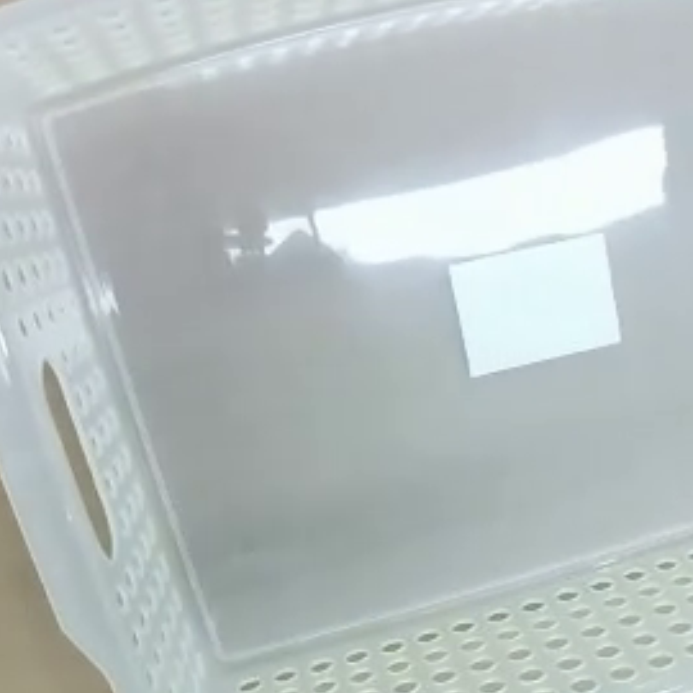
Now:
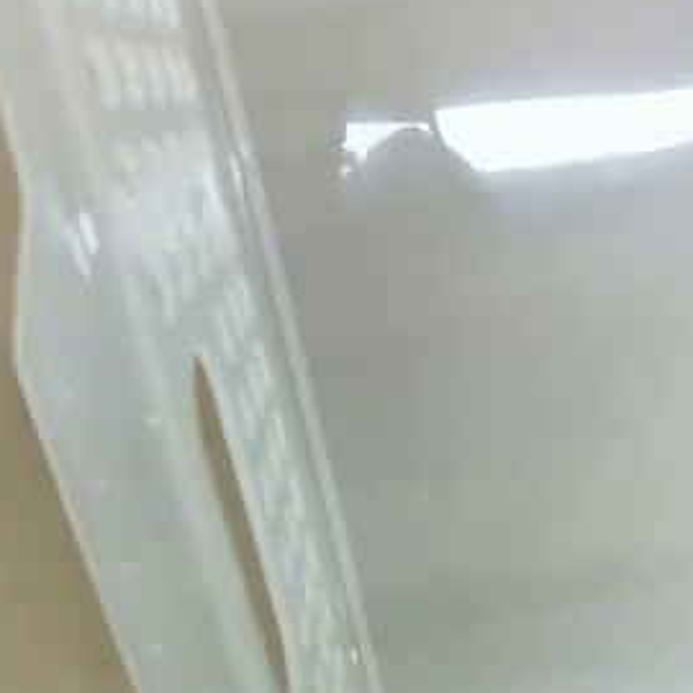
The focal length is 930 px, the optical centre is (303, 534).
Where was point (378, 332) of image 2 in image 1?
[176, 358]
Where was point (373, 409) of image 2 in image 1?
[178, 404]
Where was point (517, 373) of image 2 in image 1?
[262, 376]
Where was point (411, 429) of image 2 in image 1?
[203, 415]
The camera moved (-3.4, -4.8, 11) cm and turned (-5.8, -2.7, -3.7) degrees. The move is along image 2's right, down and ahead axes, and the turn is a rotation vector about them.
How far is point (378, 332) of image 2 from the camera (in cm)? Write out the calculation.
In image 1: (176, 358)
Lens distortion: small
Without the rotation = (176, 358) rotated by (5.8, 2.7, 3.7) degrees = (233, 253)
Parallax in x = 233 - 378 = -145 px
Pixels from centre = 233 - 303 = -70 px
Depth = (focal length * move right - pixels from centre * move ahead) / parallax = (930 * (-3.4) - (-70) * 11) / (-145) = (-3162 - (-770)) / (-145) = -2392 / (-145) = 16.5 cm
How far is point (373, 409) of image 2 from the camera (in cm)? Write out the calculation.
In image 1: (178, 404)
Lens distortion: small
Without the rotation = (178, 404) rotated by (5.8, 2.7, 3.7) degrees = (232, 301)
Parallax in x = 232 - 373 = -141 px
Pixels from centre = 232 - 303 = -71 px
Depth = (focal length * move right - pixels from centre * move ahead) / parallax = (930 * (-3.4) - (-71) * 11) / (-141) = (-3162 - (-781)) / (-141) = -2381 / (-141) = 16.9 cm
